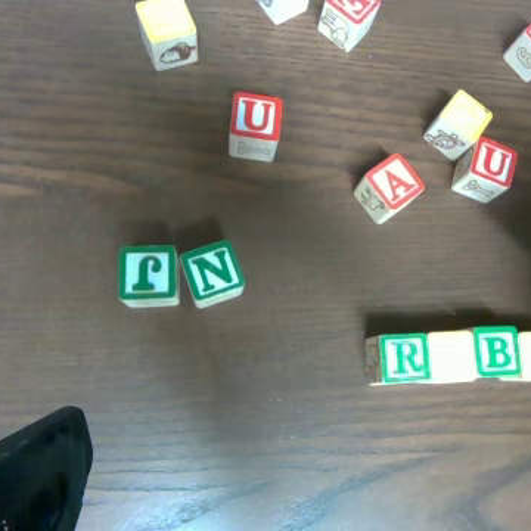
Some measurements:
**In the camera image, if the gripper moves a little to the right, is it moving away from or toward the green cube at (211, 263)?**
away from

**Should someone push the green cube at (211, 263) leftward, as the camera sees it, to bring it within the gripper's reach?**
no

